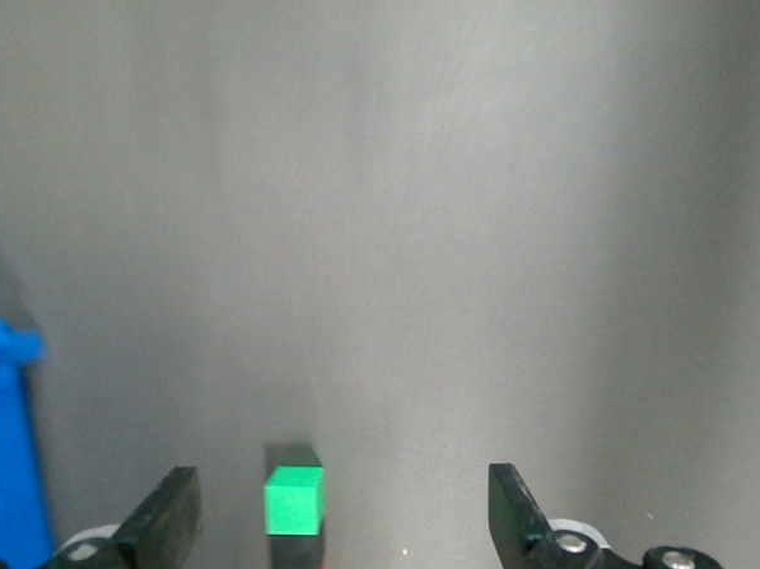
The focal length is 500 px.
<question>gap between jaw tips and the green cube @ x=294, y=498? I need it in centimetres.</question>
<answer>About 18.7 centimetres</answer>
